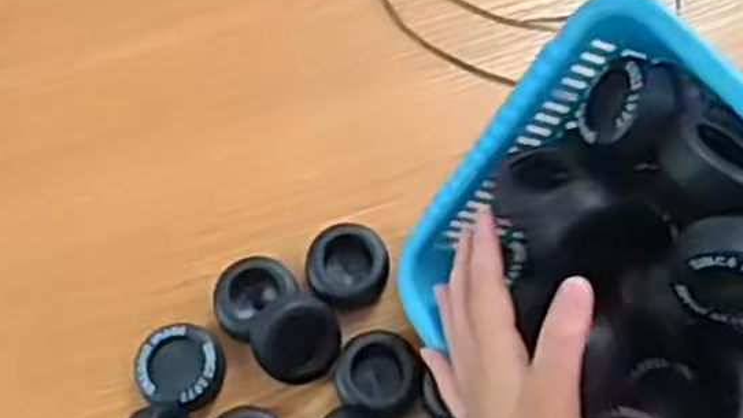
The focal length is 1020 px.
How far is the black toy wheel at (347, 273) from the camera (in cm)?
64.1
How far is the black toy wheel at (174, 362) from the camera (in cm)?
61.3
